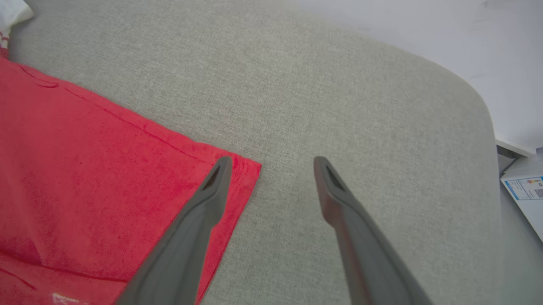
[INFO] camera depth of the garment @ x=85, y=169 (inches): 6.6
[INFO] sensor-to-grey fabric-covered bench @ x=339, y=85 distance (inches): 9.2
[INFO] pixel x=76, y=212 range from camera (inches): 6.2
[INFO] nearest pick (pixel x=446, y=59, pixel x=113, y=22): pixel x=113, y=22
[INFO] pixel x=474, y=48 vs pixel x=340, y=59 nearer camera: pixel x=340, y=59
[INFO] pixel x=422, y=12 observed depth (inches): 14.7
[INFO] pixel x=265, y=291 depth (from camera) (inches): 6.4
